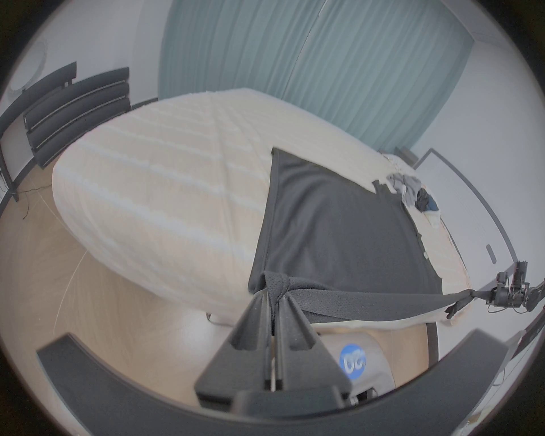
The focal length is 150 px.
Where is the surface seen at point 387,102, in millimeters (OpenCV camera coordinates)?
(1236, -1236, 1045)

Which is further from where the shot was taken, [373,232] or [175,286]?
[373,232]

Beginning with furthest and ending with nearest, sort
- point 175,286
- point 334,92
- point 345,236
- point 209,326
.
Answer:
1. point 334,92
2. point 209,326
3. point 345,236
4. point 175,286

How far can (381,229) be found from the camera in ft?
1.041

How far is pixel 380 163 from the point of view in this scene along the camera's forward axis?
90.2cm

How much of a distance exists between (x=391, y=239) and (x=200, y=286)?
0.435m

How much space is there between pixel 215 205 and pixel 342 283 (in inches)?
8.53

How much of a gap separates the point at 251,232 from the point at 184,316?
0.460 m

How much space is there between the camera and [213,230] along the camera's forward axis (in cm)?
17.8

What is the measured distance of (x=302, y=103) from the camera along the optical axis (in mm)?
1285

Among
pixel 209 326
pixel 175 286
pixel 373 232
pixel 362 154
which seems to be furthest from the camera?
pixel 362 154

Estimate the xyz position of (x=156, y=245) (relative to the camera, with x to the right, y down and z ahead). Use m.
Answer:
(-0.145, 0.034, 0.154)

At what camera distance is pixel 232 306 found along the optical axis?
22.0 cm

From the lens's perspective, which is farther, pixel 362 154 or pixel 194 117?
pixel 362 154

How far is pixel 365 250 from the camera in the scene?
0.817 ft

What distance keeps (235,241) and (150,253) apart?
11.8cm

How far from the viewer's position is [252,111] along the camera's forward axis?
1.811ft

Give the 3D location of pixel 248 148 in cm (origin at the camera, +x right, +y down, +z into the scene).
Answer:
(-5.3, -16.1, 31.9)

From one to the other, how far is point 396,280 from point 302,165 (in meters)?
0.338

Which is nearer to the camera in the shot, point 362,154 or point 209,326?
point 209,326

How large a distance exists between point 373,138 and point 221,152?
190.8 cm

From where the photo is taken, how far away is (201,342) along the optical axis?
367 mm

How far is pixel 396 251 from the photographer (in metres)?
0.292
